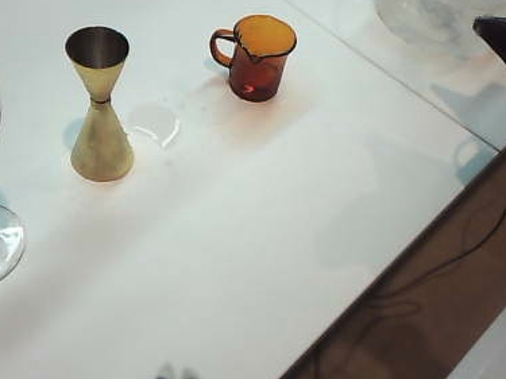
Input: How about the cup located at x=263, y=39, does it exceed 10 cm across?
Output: Nope.
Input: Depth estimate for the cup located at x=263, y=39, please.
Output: 57.3 cm.
